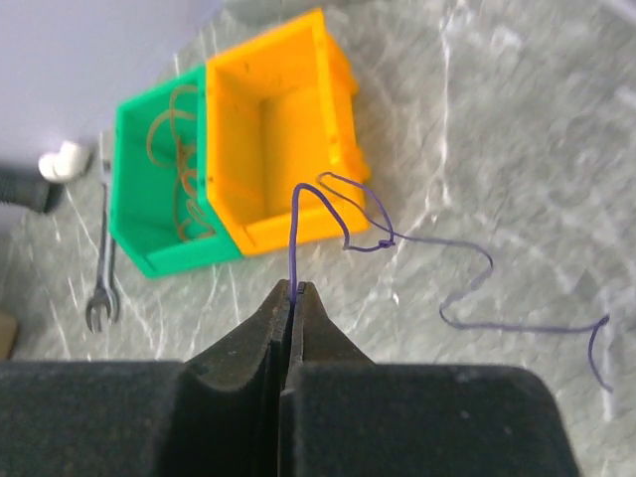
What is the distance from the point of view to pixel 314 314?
0.108 meters

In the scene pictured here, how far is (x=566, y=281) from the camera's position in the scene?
11.71 inches

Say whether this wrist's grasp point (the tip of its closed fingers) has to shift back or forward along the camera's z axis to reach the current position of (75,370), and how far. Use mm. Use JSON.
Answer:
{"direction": "back", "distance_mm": 116}

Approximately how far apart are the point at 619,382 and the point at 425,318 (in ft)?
0.416

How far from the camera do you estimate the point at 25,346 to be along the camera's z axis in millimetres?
552

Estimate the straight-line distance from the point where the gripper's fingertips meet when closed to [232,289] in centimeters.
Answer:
28.7

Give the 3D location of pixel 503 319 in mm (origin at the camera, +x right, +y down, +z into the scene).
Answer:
(132, 58, 310)

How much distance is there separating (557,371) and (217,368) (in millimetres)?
285

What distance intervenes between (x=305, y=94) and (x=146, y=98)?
0.527 ft

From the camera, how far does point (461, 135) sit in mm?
356

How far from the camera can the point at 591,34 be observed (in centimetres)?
32.9

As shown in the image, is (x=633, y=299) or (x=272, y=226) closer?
(x=633, y=299)

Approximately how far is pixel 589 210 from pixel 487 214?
0.067 m

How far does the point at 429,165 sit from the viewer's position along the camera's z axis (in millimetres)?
362

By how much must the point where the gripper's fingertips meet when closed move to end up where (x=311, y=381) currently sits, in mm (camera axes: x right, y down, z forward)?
(7, -7, -117)

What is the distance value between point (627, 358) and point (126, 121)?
1.546 ft

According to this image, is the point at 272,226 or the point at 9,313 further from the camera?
the point at 9,313

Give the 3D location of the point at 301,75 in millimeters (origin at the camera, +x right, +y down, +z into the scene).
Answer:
(-16, -157, 414)

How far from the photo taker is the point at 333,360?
8.0 centimetres

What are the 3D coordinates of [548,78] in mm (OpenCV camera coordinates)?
(179, -125, 336)

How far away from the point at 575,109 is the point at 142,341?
45.6 centimetres

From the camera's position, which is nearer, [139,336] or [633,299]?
[633,299]

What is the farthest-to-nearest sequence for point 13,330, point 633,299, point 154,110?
point 13,330, point 154,110, point 633,299

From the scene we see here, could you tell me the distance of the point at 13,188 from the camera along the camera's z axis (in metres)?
0.559

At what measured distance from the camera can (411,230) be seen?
356 mm

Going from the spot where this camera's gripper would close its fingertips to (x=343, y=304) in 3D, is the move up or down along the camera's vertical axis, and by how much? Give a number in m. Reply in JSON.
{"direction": "down", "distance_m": 0.038}

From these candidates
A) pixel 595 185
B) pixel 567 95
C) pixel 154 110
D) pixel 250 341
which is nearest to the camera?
pixel 250 341
